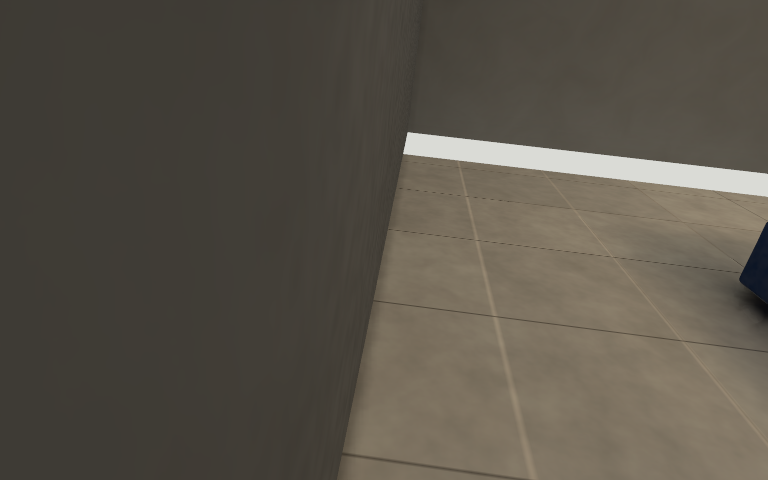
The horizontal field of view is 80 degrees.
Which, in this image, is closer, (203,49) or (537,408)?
(203,49)

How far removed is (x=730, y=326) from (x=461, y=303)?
934 mm

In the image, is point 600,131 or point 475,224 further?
point 600,131

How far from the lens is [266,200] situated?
0.737 ft

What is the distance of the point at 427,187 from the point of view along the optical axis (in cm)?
264.5

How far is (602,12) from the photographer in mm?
3524

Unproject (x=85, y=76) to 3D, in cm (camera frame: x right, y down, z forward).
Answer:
(-6.1, -3.4, 9.4)

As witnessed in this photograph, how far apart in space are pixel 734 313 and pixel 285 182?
1.945m

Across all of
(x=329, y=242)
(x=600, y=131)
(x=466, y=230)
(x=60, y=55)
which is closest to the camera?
(x=60, y=55)

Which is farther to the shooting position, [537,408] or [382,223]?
[382,223]

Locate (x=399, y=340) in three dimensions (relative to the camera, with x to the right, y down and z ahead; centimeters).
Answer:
(4.5, 29.0, 131.5)

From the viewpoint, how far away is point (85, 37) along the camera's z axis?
0.303 ft

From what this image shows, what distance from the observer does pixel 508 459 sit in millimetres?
977

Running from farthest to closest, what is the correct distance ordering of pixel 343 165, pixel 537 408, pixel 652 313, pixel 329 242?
pixel 652 313, pixel 537 408, pixel 343 165, pixel 329 242

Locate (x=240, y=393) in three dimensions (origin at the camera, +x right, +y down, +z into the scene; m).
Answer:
(-0.070, 0.075, 0.222)

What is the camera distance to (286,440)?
1.144ft

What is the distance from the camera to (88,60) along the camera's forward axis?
9.4 centimetres

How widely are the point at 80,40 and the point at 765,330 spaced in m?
2.040

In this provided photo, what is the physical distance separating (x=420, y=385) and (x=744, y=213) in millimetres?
2720

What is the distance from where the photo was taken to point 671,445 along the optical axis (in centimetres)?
105.7

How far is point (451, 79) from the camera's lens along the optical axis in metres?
3.820

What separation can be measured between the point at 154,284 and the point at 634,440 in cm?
122.1

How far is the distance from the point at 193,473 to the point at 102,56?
0.152 m
